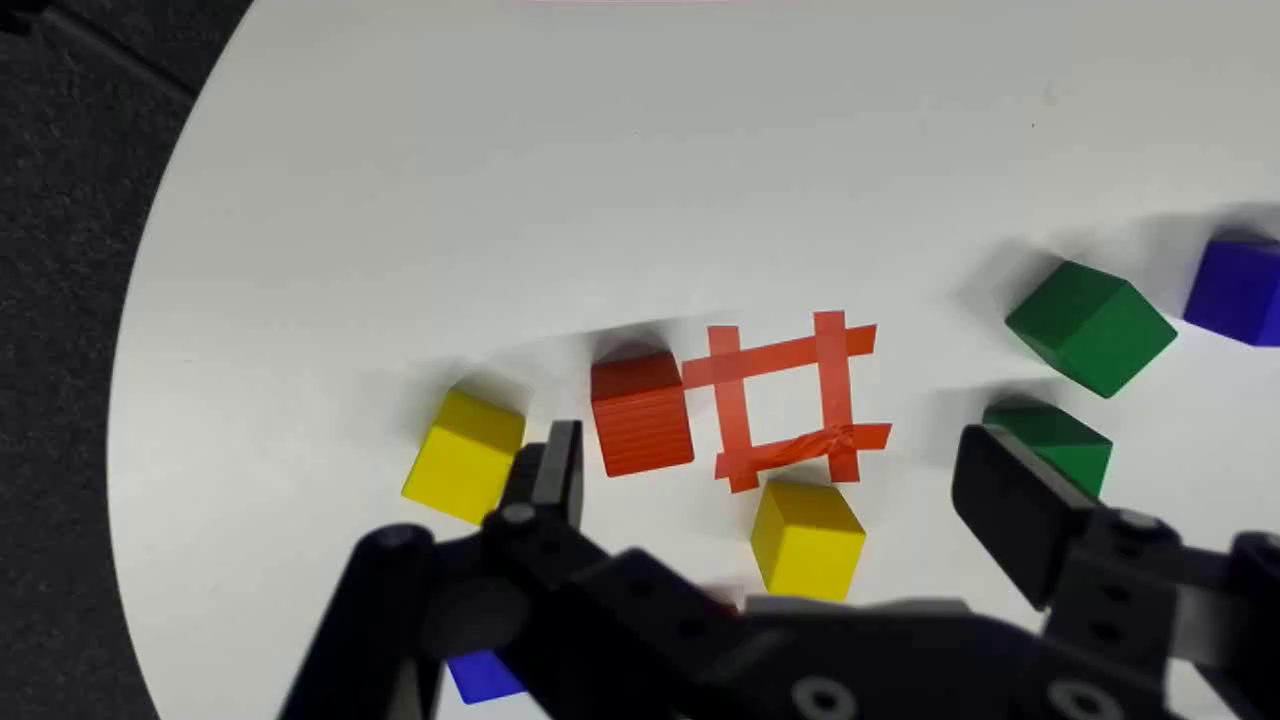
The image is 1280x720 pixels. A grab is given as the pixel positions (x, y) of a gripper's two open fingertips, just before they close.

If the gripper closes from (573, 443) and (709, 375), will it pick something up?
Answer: Yes

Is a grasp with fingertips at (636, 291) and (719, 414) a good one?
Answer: No

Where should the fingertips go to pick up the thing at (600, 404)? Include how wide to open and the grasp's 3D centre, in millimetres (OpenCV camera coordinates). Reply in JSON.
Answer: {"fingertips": [[579, 420], [700, 397]], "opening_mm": 70, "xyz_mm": [6, 29, 393]}

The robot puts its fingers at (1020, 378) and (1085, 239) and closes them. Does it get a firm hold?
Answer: Yes

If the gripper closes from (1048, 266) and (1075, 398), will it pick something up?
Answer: Yes

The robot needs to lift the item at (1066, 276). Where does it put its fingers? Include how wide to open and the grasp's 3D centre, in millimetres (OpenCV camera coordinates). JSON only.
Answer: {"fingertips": [[1052, 385], [1094, 256]], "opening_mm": 77, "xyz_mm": [254, -21, 393]}

